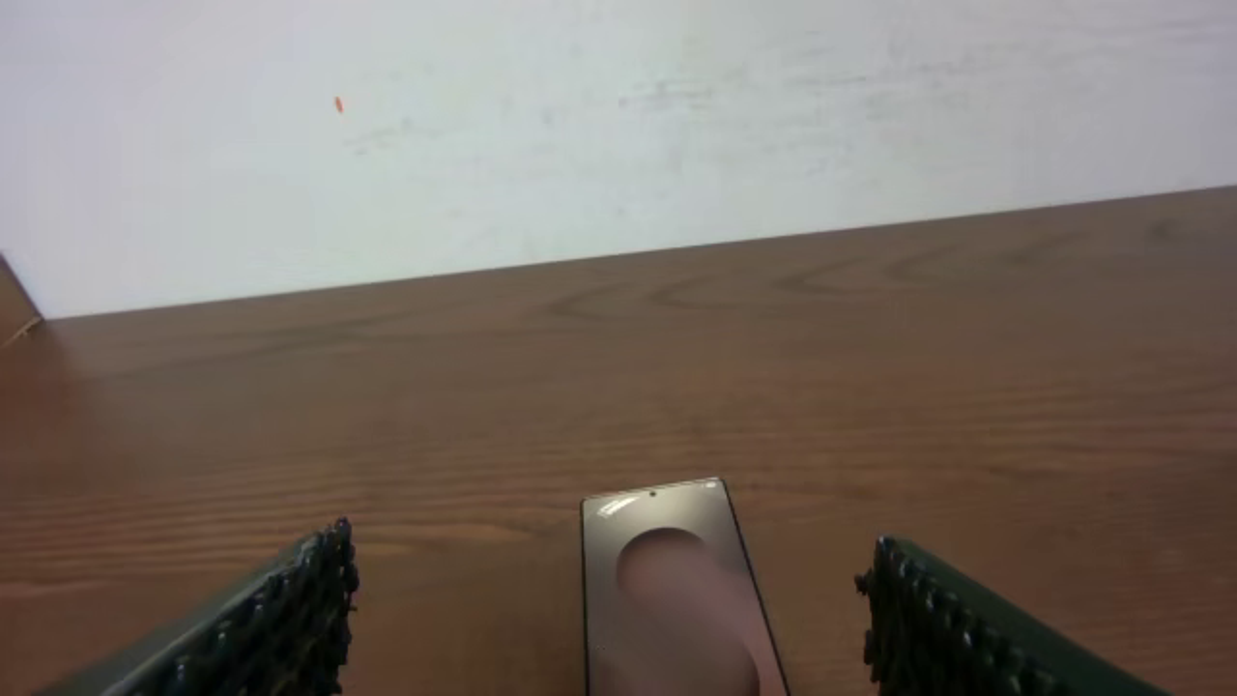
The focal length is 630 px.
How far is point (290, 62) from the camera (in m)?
0.518
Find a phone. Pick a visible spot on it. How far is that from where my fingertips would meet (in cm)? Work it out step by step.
Where the fingertips would meet: at (617, 570), depth ≈ 9.5 cm
Phone: at (677, 625), depth ≈ 26.3 cm
Forward = object depth − fingertip depth = 26.3 − 9.5 = 16.8 cm
Right of the fingertips ≈ 2.4 cm
Down from the fingertips ≈ 8.3 cm
Straight-line distance = √(forward² + right² + down²) = √(16.8² + 2.4² + 8.3²) = 18.9 cm
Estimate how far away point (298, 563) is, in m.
0.081
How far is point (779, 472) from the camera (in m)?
0.344
